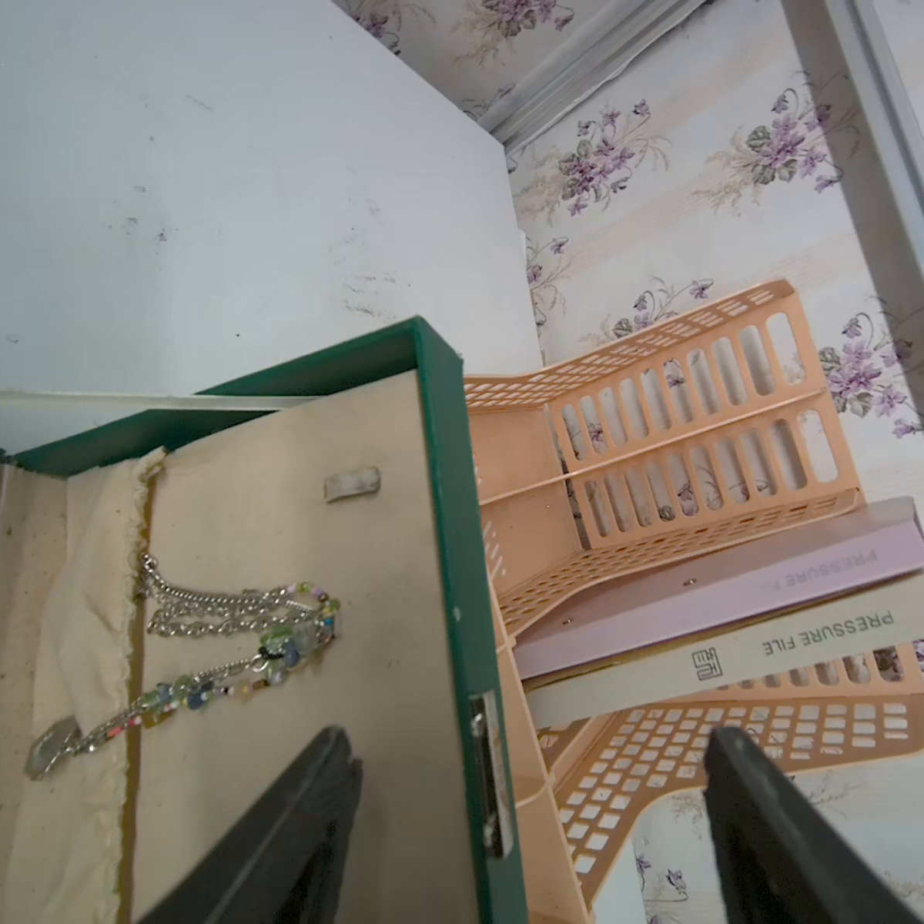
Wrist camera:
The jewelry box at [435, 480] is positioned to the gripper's left.
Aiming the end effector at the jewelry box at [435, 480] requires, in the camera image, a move up.
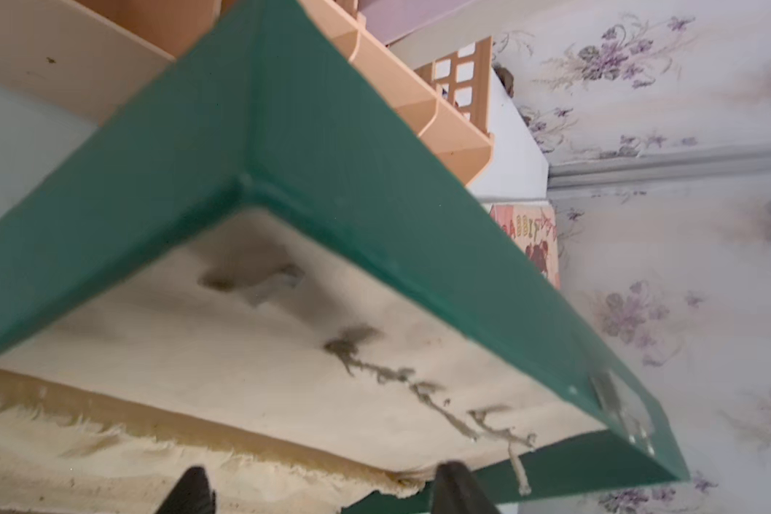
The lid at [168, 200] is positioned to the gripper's left.
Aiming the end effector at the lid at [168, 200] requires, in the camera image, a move up.
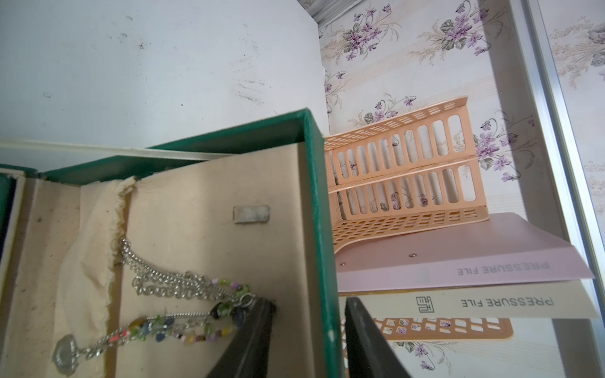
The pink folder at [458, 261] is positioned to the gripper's right.
